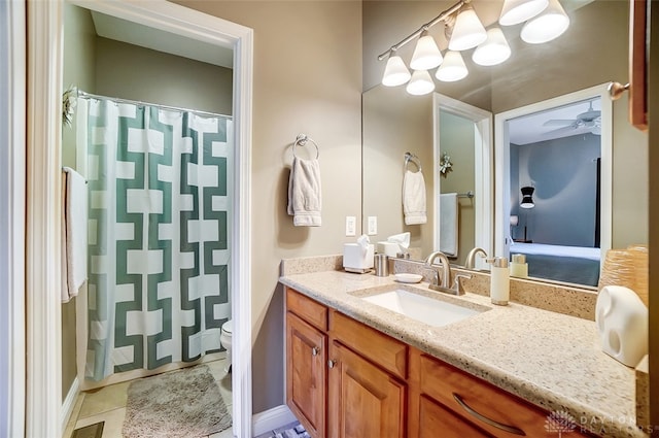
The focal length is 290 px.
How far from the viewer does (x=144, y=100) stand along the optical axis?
2420mm

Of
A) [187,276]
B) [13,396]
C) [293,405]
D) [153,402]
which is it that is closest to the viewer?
[13,396]

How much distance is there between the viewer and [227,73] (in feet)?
9.20

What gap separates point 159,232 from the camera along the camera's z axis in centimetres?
221

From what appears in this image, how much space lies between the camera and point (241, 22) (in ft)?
4.95

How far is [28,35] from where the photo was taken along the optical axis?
1122 millimetres

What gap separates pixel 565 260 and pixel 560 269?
0.12 feet

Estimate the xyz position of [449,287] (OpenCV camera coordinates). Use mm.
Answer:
(538, 305, 1281)

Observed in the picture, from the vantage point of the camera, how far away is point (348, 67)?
1.86 meters

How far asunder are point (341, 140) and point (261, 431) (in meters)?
1.73

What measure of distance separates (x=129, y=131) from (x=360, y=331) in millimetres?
2181

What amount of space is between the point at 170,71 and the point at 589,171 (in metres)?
3.01

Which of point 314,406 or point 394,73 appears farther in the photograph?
point 394,73

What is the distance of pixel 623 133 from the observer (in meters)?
0.86

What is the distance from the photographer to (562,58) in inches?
39.8

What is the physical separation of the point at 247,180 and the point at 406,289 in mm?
977

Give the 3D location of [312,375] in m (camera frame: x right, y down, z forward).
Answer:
(-0.08, 0.73, 1.33)

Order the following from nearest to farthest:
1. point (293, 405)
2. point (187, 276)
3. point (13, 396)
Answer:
point (13, 396), point (293, 405), point (187, 276)

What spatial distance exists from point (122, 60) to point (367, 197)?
2.33 metres

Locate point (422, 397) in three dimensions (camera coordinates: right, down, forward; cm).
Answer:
(26, 50, 81)

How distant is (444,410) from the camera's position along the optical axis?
75 cm

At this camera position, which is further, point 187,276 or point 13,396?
point 187,276
